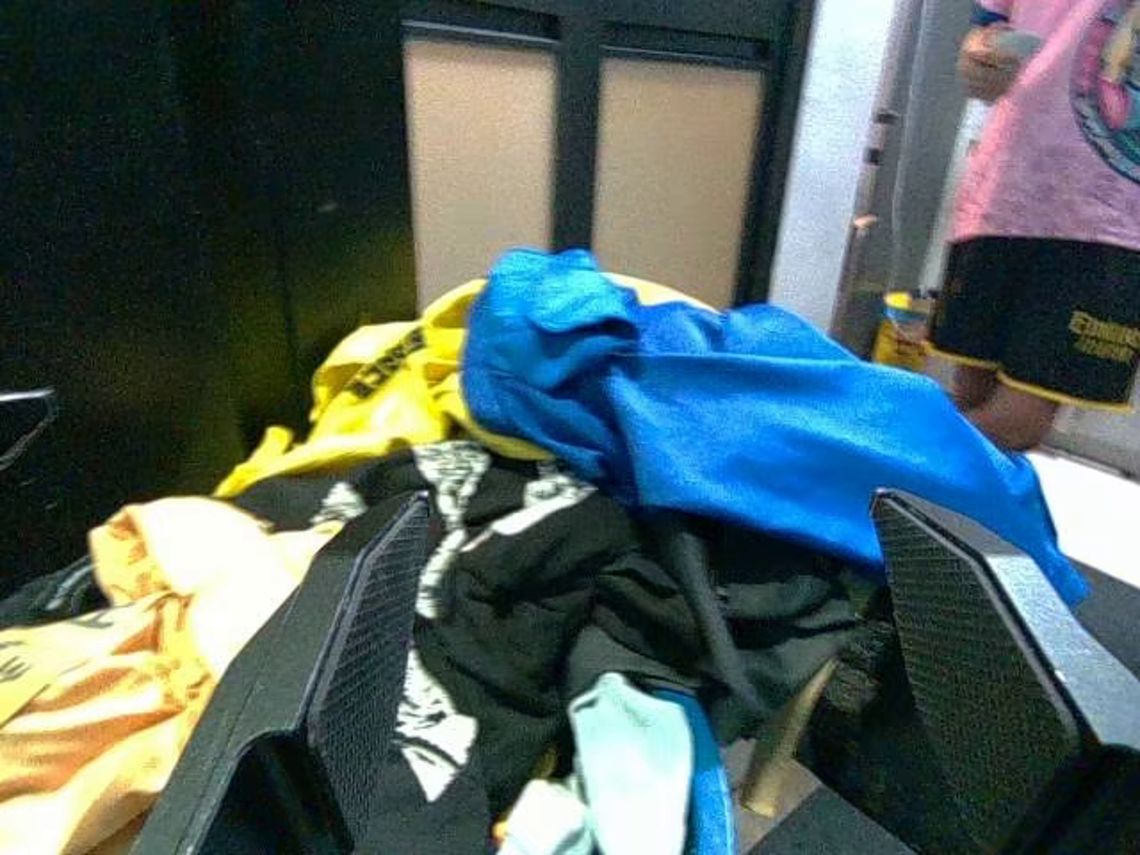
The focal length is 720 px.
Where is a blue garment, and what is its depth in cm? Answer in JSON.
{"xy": [750, 419], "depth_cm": 29.9}
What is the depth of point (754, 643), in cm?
28.8
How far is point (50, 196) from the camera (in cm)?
33.4
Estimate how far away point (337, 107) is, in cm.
40.9
